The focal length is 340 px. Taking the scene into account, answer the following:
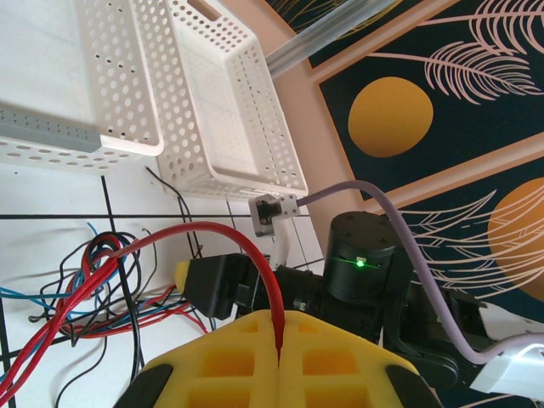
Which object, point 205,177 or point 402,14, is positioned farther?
point 402,14

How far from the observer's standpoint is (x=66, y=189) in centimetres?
30.2

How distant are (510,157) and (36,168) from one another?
740 millimetres

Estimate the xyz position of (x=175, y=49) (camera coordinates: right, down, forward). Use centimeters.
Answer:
(-11.3, -18.5, 39.7)

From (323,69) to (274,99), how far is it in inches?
10.64

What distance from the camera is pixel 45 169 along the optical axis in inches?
11.51

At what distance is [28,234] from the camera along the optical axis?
26.3 centimetres

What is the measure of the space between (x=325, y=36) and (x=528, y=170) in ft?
1.680

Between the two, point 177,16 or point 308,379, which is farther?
point 177,16

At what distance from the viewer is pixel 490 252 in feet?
2.113

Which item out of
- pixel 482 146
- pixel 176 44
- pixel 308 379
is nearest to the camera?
pixel 308 379

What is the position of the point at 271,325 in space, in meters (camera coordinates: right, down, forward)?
(0.000, 0.029, 0.081)

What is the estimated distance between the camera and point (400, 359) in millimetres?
67

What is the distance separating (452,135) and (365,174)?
0.191 metres

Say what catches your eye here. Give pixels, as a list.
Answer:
- red cable [204,224]

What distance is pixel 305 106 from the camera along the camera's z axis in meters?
0.836

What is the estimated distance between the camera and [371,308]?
275 millimetres

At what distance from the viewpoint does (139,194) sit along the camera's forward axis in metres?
0.371
